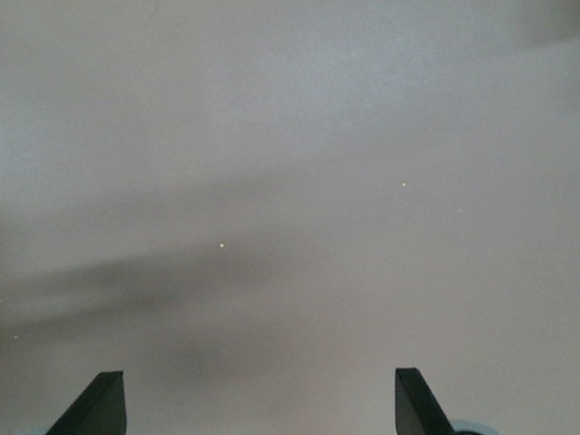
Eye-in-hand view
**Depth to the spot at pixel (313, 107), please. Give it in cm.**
56cm.

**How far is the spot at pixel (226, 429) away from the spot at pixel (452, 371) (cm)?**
33cm.

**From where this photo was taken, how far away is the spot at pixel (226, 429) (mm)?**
658mm.

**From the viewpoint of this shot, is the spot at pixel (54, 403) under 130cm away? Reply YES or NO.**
YES.

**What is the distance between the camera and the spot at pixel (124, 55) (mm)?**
553mm.

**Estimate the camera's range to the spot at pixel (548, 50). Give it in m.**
0.55m.

